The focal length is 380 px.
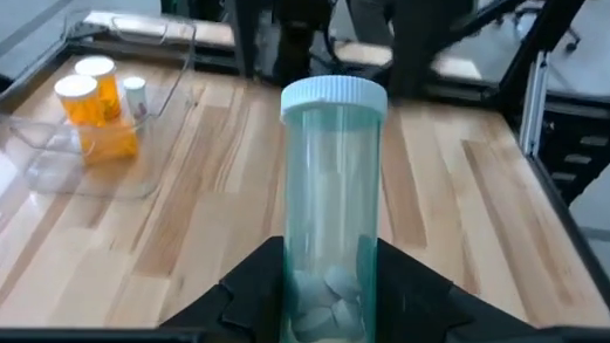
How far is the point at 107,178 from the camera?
0.433 m

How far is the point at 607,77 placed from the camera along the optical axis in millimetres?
2893

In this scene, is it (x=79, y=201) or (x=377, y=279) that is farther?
(x=79, y=201)

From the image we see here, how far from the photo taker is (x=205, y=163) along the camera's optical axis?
477 millimetres

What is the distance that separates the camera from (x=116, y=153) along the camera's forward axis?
443 millimetres

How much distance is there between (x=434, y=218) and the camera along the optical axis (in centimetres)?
46.1

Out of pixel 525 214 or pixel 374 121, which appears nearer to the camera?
pixel 374 121

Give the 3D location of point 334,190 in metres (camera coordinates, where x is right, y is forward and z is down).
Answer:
(0.007, 0.089, 0.004)

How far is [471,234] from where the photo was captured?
1.474 feet

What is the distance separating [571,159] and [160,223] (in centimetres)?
71.0

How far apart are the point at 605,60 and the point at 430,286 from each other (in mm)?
3968

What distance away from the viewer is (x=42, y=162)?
0.384 metres

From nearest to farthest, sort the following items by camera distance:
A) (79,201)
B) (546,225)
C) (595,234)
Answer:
1. (79,201)
2. (546,225)
3. (595,234)

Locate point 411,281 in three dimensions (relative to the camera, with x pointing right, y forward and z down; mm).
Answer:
(21, 76, 22)

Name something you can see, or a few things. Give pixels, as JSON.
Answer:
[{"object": "clear greenish white-capped bottle", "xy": [328, 214]}]

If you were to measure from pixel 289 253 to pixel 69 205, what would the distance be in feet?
1.316

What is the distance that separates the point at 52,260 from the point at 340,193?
375 millimetres

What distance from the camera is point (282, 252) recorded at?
0.091 m
